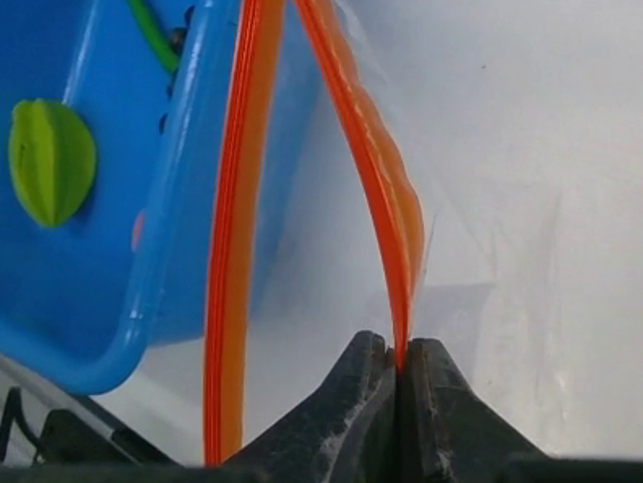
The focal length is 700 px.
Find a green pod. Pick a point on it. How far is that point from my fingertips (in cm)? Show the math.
Where the fingertips would meet: pixel (398, 350), depth: about 14.9 cm
Green pod: pixel (49, 135), depth: about 50.6 cm
Ahead = object depth - fingertip depth = 50.6 - 14.9 = 35.7 cm
Right of the fingertips: about -26.0 cm
Down from the fingertips: about -11.1 cm
Distance = sqrt(ahead^2 + right^2 + down^2) = sqrt(35.7^2 + (-26.0)^2 + (-11.1)^2) = 45.5 cm
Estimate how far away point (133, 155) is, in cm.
51.9
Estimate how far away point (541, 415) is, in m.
0.361
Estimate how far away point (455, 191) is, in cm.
39.5
